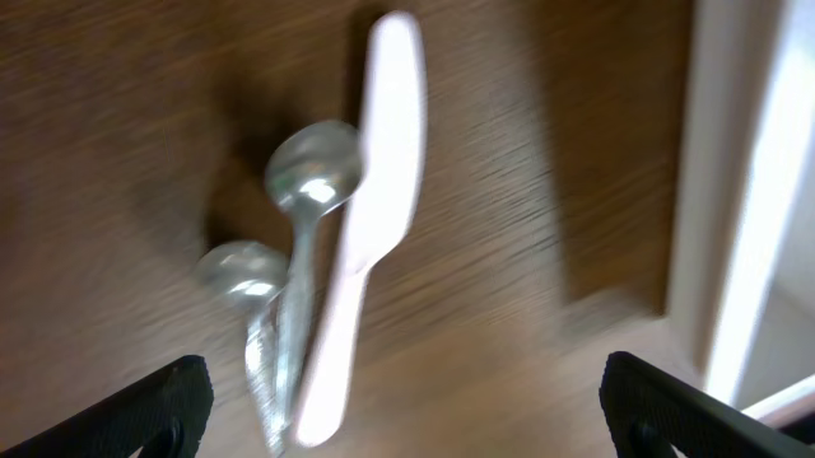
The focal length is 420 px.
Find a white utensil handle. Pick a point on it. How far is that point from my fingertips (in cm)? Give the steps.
Where the fingertips would meet: pixel (403, 376), depth ~ 9.5 cm
White utensil handle: pixel (326, 377), depth ~ 17.3 cm
Forward = object depth - fingertip depth = 17.3 - 9.5 = 7.8 cm
Right of the fingertips ~ -3.3 cm
Down from the fingertips ~ 2.8 cm
Distance = sqrt(forward**2 + right**2 + down**2) = sqrt(7.8**2 + (-3.3)**2 + 2.8**2) = 8.9 cm
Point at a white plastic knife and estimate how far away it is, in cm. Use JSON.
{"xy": [380, 209], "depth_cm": 14.1}
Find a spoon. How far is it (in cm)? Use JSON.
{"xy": [315, 164], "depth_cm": 11.3}
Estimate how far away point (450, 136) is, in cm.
13.8
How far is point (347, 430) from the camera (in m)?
0.199
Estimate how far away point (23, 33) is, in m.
0.094
